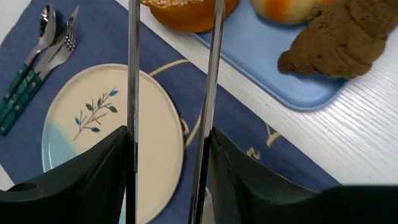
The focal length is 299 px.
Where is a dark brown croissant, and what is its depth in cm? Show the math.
Location: (349, 30)
Opposite edges: (327, 5), (381, 53)
Apparent size = sqrt((381 - 327)**2 + (53 - 5)**2) = 72 px
Actual size ~ 6.0 cm
Distance = focal length * actual size / apparent size = 299 * 6.0 / 72 = 24.9 cm
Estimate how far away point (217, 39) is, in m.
0.325
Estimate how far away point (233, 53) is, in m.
0.330
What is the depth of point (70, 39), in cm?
42.0
